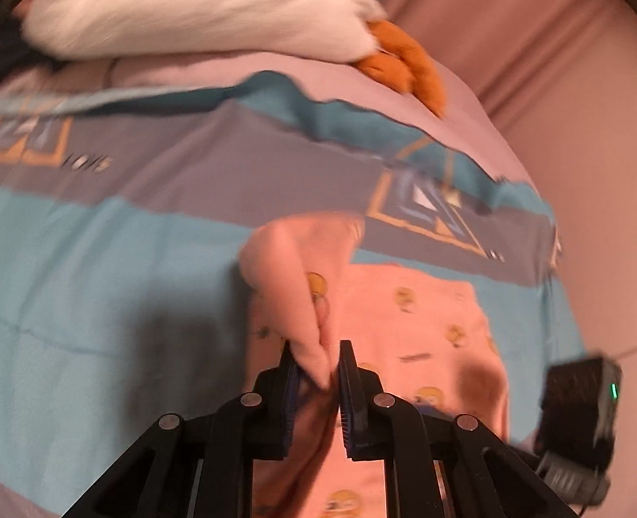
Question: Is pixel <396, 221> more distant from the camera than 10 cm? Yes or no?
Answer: yes

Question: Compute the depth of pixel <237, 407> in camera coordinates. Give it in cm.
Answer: 7.1 cm

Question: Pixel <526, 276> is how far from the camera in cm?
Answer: 41.7 cm

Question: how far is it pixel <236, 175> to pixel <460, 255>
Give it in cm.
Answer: 30.4 cm

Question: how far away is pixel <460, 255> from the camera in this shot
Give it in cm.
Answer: 34.6 cm

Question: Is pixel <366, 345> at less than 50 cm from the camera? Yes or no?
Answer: yes

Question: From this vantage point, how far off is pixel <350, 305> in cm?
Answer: 22.4 cm

